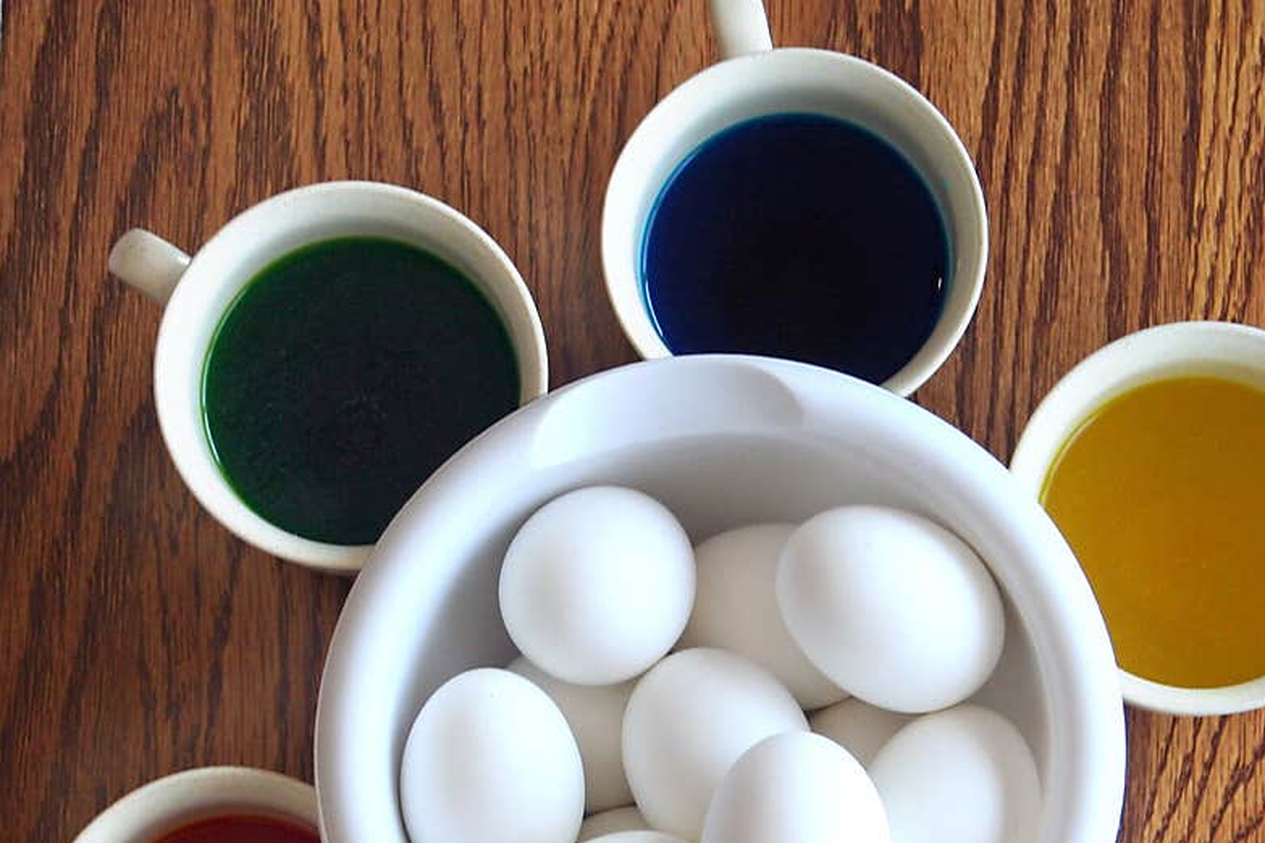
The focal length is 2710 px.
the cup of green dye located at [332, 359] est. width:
100 mm.
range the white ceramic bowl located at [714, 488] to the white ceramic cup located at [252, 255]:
144 mm.
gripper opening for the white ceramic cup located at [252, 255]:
91 mm.
